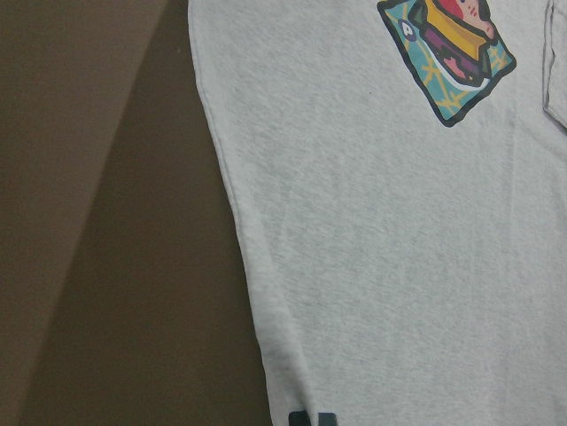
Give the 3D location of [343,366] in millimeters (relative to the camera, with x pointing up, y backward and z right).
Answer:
(-108, -295, 42)

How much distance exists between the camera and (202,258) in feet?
0.835

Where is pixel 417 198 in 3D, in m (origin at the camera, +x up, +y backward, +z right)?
(0.015, -0.363, 0.118)

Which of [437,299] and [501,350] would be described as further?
[501,350]

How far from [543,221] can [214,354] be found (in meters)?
0.404

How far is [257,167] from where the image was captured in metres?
0.285

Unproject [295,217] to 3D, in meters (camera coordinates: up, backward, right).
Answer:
(-0.002, -0.295, 0.008)

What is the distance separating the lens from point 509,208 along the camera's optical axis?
0.433m

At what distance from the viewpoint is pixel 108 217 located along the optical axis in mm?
231

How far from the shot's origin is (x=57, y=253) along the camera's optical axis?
21.5 centimetres

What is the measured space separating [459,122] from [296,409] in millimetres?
318

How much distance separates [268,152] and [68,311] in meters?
0.159

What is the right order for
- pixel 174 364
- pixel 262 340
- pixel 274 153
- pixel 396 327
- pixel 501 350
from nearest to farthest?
pixel 174 364
pixel 262 340
pixel 274 153
pixel 396 327
pixel 501 350

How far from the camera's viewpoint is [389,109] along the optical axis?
0.363 metres

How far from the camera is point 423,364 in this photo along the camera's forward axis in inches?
13.16

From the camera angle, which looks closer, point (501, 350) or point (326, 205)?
point (326, 205)

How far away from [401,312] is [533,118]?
32.0cm

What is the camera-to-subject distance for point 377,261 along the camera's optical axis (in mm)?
328

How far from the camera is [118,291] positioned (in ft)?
0.746

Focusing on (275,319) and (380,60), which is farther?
(380,60)

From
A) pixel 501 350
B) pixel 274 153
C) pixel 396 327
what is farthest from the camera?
pixel 501 350

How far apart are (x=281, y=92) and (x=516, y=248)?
11.81 inches

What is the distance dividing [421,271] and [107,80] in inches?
10.88
